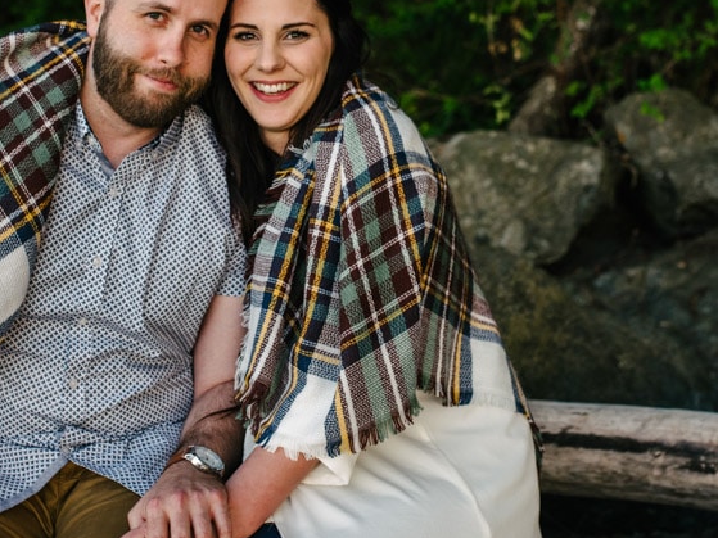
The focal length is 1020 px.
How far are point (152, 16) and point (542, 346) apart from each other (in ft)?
6.66

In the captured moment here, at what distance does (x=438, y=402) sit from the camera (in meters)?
2.47

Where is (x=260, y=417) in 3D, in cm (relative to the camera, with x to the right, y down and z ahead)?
(-23, 34, 236)

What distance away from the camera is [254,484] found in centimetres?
226

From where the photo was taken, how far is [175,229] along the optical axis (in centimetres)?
254

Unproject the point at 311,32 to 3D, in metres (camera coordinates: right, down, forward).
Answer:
(-0.12, -0.59, 2.52)

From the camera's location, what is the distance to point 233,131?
2.66m

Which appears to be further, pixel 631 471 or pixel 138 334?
pixel 631 471

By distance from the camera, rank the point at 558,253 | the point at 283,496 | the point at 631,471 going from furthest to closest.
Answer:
the point at 558,253
the point at 631,471
the point at 283,496

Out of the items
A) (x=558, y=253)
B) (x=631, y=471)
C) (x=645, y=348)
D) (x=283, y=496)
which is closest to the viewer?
(x=283, y=496)

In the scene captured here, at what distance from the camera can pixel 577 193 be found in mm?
5060

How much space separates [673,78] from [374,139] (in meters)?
3.71

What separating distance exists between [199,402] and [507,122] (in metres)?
3.69

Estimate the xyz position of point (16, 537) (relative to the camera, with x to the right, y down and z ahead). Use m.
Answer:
(-0.80, 0.62, 2.34)

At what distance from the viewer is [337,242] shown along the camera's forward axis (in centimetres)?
235

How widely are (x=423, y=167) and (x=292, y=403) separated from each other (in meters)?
0.62

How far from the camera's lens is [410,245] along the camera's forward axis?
91.5 inches

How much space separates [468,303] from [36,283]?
1.05 meters

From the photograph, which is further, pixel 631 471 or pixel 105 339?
pixel 631 471

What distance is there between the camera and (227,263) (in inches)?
102

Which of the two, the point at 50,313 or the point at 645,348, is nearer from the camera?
the point at 50,313

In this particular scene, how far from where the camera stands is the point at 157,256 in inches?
99.1

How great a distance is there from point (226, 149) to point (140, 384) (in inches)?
25.7
